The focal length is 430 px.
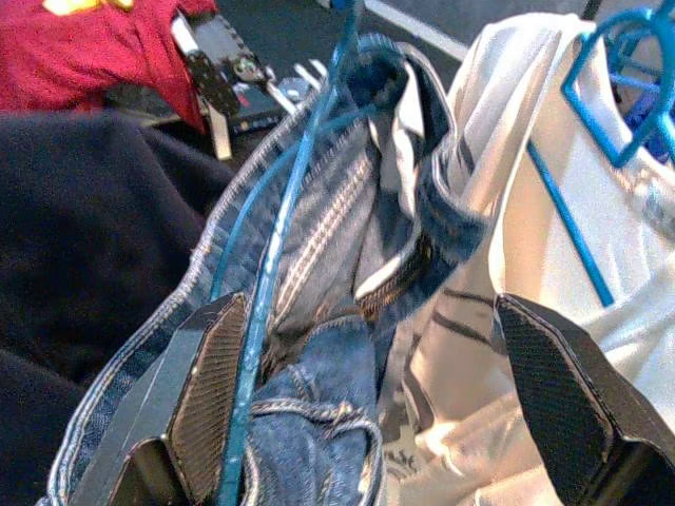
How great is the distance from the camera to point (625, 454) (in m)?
0.068

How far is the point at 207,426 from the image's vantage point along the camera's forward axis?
0.079 m

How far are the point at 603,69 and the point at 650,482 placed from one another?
28.0 cm

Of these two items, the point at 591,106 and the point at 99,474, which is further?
the point at 591,106

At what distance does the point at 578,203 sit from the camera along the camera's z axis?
284mm

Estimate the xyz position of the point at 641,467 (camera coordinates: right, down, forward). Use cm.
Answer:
(4.8, 3.4, 6.7)

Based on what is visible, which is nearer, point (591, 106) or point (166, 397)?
point (166, 397)

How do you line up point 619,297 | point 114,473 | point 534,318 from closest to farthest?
point 114,473, point 534,318, point 619,297

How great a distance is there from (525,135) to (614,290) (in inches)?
4.52

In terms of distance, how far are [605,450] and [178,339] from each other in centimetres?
7.9

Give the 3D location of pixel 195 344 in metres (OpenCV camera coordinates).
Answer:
(-0.028, 0.019, 0.084)

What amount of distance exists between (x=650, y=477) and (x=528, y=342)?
3.3cm

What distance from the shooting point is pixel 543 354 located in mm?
91

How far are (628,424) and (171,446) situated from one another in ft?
0.240

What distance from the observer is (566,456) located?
0.081 metres

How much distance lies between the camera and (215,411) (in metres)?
0.084

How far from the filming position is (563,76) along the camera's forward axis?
29.1 centimetres

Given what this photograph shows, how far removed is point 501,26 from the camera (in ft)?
1.035

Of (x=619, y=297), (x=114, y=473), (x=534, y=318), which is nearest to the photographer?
(x=114, y=473)

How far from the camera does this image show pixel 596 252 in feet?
0.894

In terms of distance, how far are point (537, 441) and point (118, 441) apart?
3.27 inches

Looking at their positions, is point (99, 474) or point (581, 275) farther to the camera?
point (581, 275)

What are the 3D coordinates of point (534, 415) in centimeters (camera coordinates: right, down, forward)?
(4.4, 3.7, 9.5)
